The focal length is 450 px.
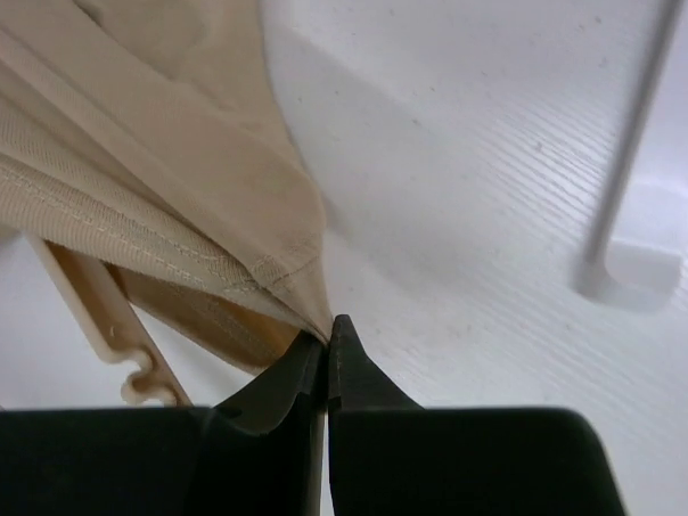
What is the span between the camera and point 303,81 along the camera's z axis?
0.24 meters

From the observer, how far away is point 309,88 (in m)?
0.24

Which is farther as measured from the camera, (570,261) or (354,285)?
(354,285)

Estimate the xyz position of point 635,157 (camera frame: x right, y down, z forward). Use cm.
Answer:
(12.4, -4.3, 18.9)

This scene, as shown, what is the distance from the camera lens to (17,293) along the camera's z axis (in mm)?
319

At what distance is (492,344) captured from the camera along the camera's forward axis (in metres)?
0.23

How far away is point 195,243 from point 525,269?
0.506 ft

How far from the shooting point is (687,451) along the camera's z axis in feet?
0.67

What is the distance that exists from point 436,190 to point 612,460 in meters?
0.16

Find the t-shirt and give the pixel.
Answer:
(153, 162)

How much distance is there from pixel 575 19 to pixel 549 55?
18 mm

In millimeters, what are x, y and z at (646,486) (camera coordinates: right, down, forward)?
(146, 111, 211)

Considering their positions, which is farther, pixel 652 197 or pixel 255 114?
pixel 255 114

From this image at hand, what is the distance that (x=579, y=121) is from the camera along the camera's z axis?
20.6 centimetres

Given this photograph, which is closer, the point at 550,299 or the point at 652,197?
the point at 652,197

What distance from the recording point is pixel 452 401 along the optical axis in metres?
0.23

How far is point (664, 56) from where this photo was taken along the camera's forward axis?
183 mm

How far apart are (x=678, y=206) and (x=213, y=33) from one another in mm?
241
